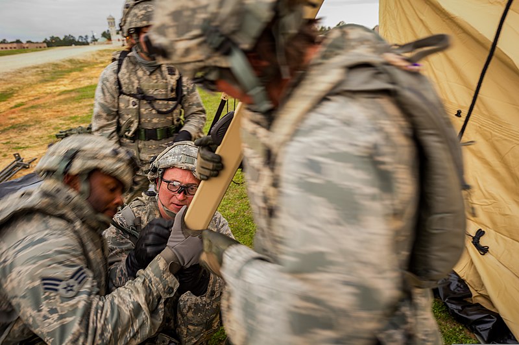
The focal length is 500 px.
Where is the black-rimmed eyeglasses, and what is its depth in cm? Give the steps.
Pixel: (181, 188)
Opposite edges: (162, 181), (196, 191)
Apparent span = √((196 − 162)² + (191 − 181)²) = 35 px
True span ≈ 13.0 cm
Depth = focal length × true span ÷ apparent span = 500 × 13.0 ÷ 35 = 185.7 cm
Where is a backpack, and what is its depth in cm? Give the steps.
Pixel: (426, 135)
Opposite edges: (338, 28), (461, 251)
Apparent span = √((461 − 338)² + (251 − 28)²) = 255 px
True span ≈ 48.9 cm
Depth = focal length × true span ÷ apparent span = 500 × 48.9 ÷ 255 = 95.9 cm
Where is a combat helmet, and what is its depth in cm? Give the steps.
Pixel: (87, 160)
Opposite edges: (41, 159), (137, 164)
Apparent span = √((137 − 41)² + (164 − 159)²) = 96 px
True span ≈ 25.0 cm
Depth = focal length × true span ÷ apparent span = 500 × 25.0 ÷ 96 = 130.2 cm
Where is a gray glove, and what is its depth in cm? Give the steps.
Pixel: (184, 242)
Opposite edges: (178, 211), (189, 266)
Apparent span = √((189 − 178)² + (266 − 211)²) = 56 px
True span ≈ 16.4 cm
Depth = focal length × true span ÷ apparent span = 500 × 16.4 ÷ 56 = 146.4 cm
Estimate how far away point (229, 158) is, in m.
1.428
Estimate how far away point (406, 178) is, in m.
0.908
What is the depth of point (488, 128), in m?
2.069
